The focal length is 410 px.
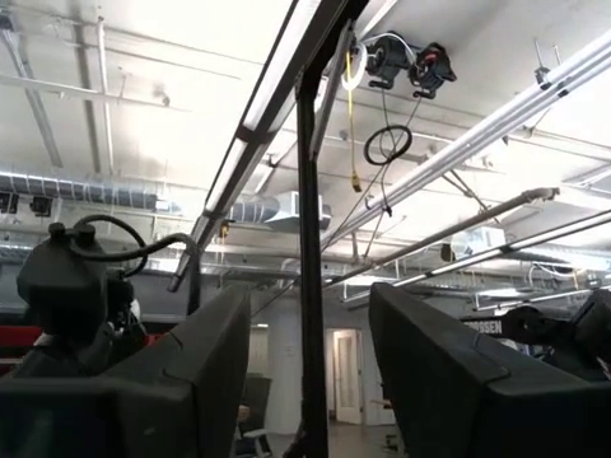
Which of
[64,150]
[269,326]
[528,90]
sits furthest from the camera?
[269,326]

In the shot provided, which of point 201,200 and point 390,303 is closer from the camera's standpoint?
point 390,303

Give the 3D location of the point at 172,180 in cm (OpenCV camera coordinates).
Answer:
(-125.1, -45.8, 379.4)

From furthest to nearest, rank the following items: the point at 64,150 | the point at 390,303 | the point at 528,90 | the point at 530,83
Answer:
the point at 64,150, the point at 530,83, the point at 528,90, the point at 390,303

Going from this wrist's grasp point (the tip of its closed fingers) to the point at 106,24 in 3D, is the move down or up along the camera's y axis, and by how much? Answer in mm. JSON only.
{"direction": "up", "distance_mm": 1164}

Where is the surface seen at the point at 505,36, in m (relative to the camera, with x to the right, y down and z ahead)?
(1.106, -1.069, 2.348)

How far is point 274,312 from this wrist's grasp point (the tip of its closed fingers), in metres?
5.29

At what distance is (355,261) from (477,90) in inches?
102.12

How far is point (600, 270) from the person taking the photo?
16.669 feet

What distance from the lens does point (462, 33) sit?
2.33 meters

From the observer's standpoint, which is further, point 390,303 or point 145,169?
point 145,169

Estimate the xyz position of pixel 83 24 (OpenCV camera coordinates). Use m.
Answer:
(-1.243, -1.143, 2.222)

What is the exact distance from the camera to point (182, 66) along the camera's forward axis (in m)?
2.54

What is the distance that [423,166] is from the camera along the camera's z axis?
3.06 m

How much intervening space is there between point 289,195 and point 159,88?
5.447 feet

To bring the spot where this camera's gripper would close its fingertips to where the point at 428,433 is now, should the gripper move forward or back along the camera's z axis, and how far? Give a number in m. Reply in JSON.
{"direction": "back", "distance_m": 0.032}

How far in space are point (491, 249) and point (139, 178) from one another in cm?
368.1

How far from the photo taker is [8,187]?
11.039 feet

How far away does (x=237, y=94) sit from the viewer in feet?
9.12

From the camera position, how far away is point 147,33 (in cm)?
230.3

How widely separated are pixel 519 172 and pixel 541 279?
2.30m

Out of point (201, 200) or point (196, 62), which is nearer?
point (196, 62)

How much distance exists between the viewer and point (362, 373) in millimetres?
5174

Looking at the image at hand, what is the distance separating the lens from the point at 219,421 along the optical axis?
70mm

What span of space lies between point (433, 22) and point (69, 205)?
3.60 meters

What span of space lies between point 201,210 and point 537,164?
9.453 feet

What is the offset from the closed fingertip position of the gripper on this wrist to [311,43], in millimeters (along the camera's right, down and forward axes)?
(8, -450, 851)
